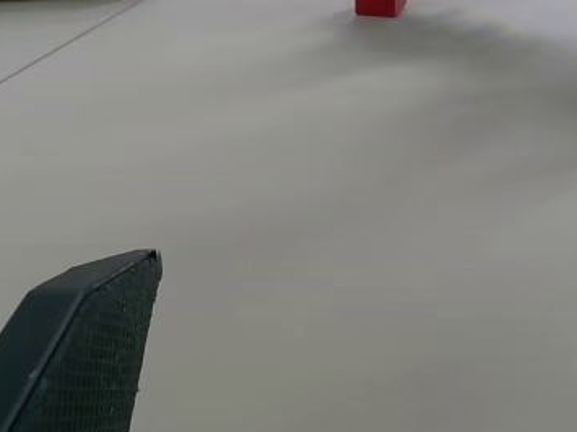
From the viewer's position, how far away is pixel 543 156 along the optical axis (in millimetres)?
294

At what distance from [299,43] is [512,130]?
194 mm

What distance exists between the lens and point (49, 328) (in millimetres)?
70

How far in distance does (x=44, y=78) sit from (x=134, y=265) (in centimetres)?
39.0

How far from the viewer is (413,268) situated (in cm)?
23.0

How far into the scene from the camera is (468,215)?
0.258 metres

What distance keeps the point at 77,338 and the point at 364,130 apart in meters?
0.276

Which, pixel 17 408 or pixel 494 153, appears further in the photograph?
pixel 494 153

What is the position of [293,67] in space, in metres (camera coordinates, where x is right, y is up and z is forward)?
(0.004, 0.097, 0.421)

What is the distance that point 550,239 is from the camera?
0.784 ft

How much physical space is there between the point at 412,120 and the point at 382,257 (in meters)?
0.124

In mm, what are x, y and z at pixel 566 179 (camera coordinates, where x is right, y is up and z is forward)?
(123, 16, 276)

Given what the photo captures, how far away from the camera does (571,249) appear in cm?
23.3

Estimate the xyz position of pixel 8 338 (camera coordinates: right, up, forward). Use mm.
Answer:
(-30, -13, 70)

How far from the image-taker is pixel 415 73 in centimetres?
39.0

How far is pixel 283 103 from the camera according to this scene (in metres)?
0.374

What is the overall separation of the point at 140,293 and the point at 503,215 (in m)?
0.194

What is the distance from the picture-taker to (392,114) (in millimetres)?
345
